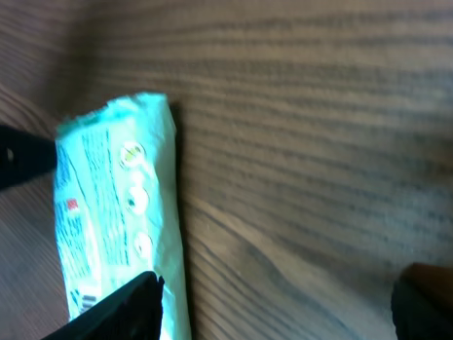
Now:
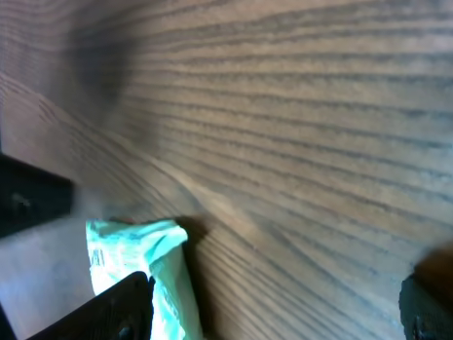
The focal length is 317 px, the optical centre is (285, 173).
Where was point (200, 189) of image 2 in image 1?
[285, 256]
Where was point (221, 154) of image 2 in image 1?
[332, 218]
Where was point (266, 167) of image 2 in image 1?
[408, 244]
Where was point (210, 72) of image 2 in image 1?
[331, 118]
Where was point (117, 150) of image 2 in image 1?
hidden
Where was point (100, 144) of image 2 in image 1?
hidden
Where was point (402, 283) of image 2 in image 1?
on the gripper
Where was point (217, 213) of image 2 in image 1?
[311, 291]
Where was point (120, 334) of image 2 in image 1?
on the gripper
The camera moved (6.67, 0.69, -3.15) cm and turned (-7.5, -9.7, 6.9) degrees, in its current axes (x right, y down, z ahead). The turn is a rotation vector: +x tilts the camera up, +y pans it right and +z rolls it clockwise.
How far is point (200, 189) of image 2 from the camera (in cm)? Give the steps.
In image 1: (285, 256)
Lens distortion: small
Without the rotation = (285, 256) rotated by (7.5, 9.7, -6.9) degrees = (346, 210)
Shift in x = 346 - 200 = 146 px
Pixels from centre = 346 - 285 = 61 px
Depth = (focal length × move right - pixels from centre × move ahead) / shift = (317 × 6.67 - 61 × (-3.15)) / 146 = (2114.39 - (-192.15)) / 146 = 2306.54 / 146 = 15.8 cm
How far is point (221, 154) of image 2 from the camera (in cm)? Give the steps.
In image 1: (332, 218)
Lens distortion: small
Without the rotation = (332, 218) rotated by (7.5, 9.7, -6.9) degrees = (391, 168)
Shift in x = 391 - 221 = 170 px
Pixels from centre = 391 - 285 = 106 px
Depth = (focal length × move right - pixels from centre × move ahead) / shift = (317 × 6.67 - 106 × (-3.15)) / 170 = (2114.39 - (-333.9)) / 170 = 2448.29 / 170 = 14.4 cm
